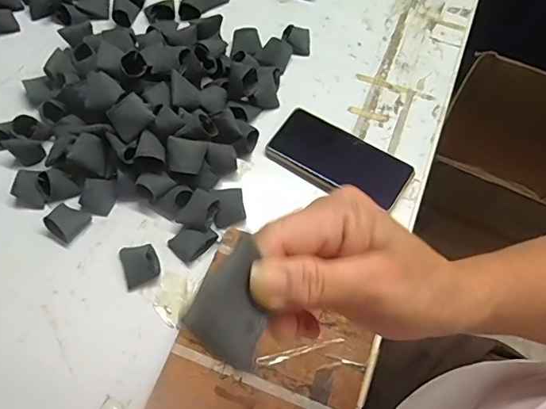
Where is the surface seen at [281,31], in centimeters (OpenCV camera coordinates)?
(1.1, -23.7, 62.5)

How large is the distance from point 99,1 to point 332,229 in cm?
60.3

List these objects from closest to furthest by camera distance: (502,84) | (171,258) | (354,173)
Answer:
(171,258) → (354,173) → (502,84)

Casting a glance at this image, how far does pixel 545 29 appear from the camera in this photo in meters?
1.036

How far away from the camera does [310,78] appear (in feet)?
1.970

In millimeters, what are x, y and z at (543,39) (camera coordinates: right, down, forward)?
(619, -379, 1060)

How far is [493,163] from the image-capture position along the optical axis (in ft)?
4.343

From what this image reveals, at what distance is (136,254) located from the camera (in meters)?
0.480

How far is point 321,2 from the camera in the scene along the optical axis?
2.181 feet

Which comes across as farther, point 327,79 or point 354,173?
point 327,79

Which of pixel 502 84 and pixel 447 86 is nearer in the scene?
pixel 447 86

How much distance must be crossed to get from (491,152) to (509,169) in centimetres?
7.9

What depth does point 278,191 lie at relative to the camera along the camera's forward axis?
0.531 metres

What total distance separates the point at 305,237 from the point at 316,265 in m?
0.013

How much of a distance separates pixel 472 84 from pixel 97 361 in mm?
1027

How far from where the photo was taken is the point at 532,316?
260 mm

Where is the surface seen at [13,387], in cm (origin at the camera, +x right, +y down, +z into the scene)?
(-24.7, 17.5, 43.0)

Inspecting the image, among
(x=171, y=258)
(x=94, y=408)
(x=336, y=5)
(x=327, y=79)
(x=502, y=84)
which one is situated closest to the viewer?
(x=94, y=408)

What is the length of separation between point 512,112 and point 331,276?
1.129m

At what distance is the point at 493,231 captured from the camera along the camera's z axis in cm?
101.2

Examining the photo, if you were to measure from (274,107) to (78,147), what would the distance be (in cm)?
23.4

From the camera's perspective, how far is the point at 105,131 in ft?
1.613

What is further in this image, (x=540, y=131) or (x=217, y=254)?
(x=540, y=131)
